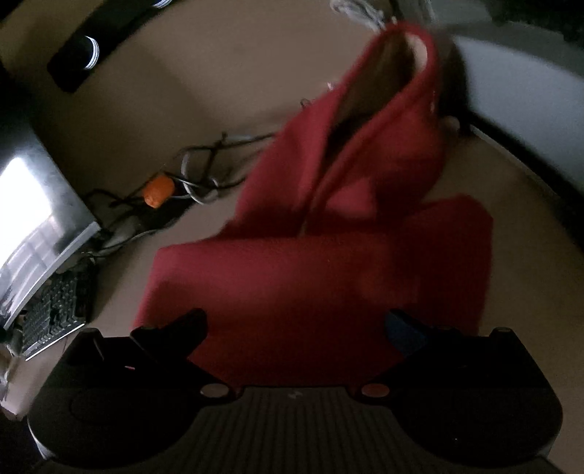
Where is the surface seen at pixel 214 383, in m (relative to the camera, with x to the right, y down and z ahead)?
(-0.019, 0.033, 0.062)

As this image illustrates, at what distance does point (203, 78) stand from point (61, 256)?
37.1 cm

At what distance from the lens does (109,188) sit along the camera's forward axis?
0.400m

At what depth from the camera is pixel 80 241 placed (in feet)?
1.110

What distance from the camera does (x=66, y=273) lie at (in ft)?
1.289

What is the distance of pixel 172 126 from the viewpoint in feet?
1.158

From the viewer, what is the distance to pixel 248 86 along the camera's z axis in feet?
1.075

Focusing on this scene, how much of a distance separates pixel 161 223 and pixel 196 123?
17.5 centimetres

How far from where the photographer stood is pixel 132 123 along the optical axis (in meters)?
0.336

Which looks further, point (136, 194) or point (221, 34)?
point (136, 194)

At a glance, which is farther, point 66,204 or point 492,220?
point 66,204

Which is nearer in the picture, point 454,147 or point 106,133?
point 454,147

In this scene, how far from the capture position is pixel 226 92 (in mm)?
330

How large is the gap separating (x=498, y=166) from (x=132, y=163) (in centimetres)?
50.1

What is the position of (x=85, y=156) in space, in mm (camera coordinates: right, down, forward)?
(-352, -165, 351)

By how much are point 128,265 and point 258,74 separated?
37.1 centimetres

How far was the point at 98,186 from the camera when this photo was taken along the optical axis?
393 mm

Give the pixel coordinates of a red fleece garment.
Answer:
(321, 276)
